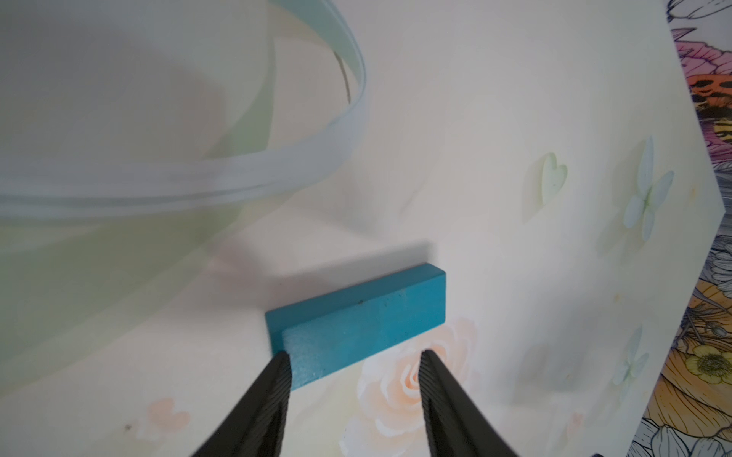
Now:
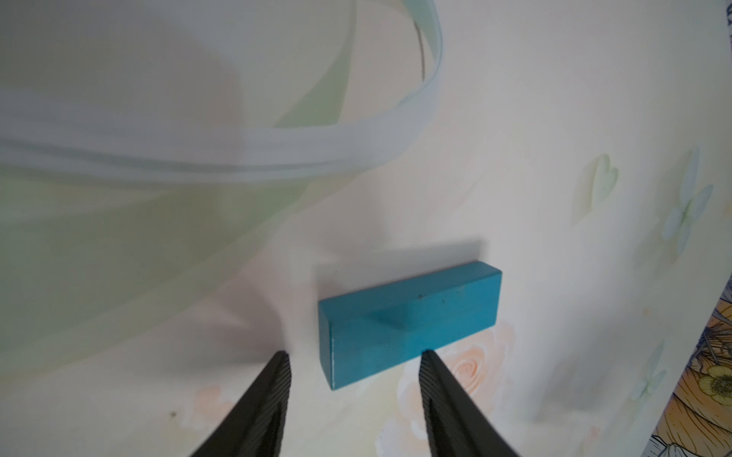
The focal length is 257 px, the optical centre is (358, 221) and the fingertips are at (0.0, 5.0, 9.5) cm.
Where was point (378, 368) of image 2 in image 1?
[327, 371]
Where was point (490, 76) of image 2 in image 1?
[418, 92]
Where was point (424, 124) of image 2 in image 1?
[356, 142]
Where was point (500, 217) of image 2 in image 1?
[446, 220]
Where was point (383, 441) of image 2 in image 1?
[347, 441]
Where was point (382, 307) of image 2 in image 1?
[326, 314]
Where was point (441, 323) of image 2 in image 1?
[388, 325]
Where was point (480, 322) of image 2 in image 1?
[428, 321]
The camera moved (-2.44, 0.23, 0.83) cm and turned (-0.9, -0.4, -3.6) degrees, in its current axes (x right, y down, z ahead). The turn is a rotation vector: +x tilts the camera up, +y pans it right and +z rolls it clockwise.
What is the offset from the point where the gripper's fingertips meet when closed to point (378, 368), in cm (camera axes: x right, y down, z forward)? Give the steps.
Same point in image 1: (327, 371)
Lens distortion: small
With the camera's turn undone = (327, 371) rotated by (0.9, 0.4, 3.6) degrees = (320, 363)
Disparity in x = 320 − 378 = -58 px
Pixels from centre = 320 − 358 = -38 px
Depth = (focal length × move right − pixels from centre × move ahead) ÷ disparity = (257 × (-2.44) − (-38) × 0.83) ÷ (-58) = (-627.08 − (-31.54)) ÷ (-58) = -595.54 ÷ (-58) = 10.3 cm
Right of the camera ≈ 0.8 cm
Down from the camera ≈ 5.5 cm
From the fingertips = (right, down, depth) − fingertips = (0.8, 5.5, 10.3) − (0.0, 5.0, 9.5) = (0.8, 0.5, 0.8) cm
Between the fingers? yes
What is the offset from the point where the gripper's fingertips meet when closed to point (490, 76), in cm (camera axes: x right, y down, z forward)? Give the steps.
Same point in image 1: (418, 92)
Lens distortion: small
With the camera's turn undone = (418, 92) rotated by (0.9, 0.4, 3.6) degrees = (429, 91)
Disparity in x = 429 − 490 = -61 px
Pixels from centre = 429 − 358 = 71 px
Depth = (focal length × move right − pixels from centre × move ahead) ÷ disparity = (257 × (-2.44) − 71 × 0.83) ÷ (-61) = (-627.08 − 58.93) ÷ (-61) = -686.01 ÷ (-61) = 11.2 cm
Right of the camera ≈ 5.8 cm
Down from the camera ≈ -6.0 cm
From the fingertips = (right, down, depth) − fingertips = (5.8, -6.0, 11.2) − (0.0, 5.0, 9.5) = (5.8, -11.0, 1.7) cm
Between the fingers? no
